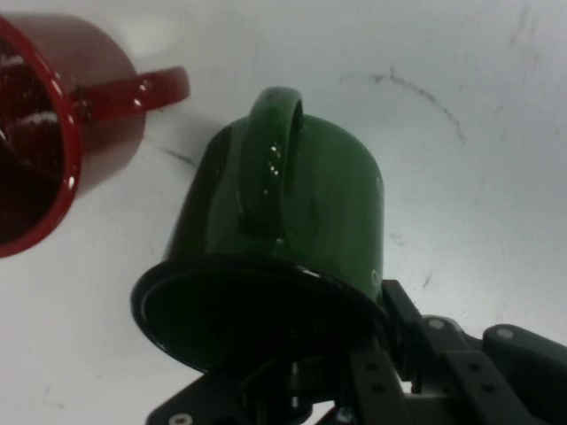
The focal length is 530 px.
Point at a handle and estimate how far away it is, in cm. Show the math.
Position in the image: (152, 90)
Edge pixels: (77, 107), (188, 83)
Size in pixels = √((188 − 77)² + (107 − 83)²) = 114 px
Actual size ≈ 4.8 cm
Depth = focal length × actual size ÷ size in pixels = 530 × 4.8 ÷ 114 = 22.3 cm
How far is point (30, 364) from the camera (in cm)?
33.9
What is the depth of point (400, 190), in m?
0.276
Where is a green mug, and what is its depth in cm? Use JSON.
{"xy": [251, 221], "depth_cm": 13.1}
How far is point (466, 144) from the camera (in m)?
0.265
